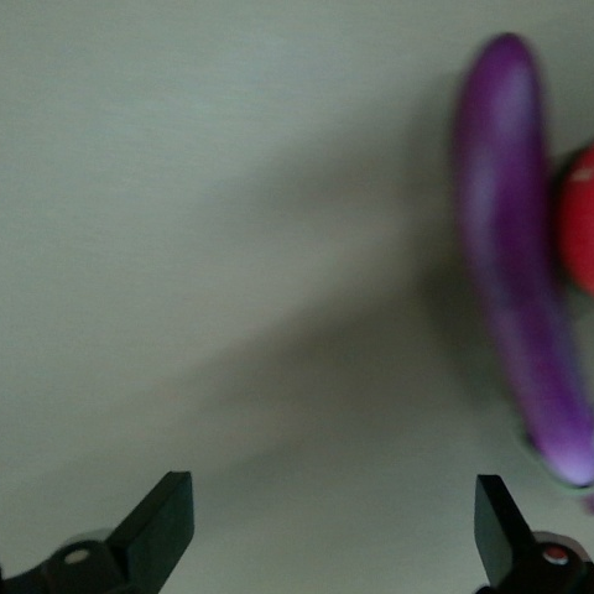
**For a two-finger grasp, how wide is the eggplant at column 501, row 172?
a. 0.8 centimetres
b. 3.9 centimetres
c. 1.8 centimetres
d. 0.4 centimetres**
b.

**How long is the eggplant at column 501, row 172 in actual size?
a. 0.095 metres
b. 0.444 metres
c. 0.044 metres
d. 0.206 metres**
d.

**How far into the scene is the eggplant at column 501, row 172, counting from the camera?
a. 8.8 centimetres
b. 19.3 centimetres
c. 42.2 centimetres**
b.

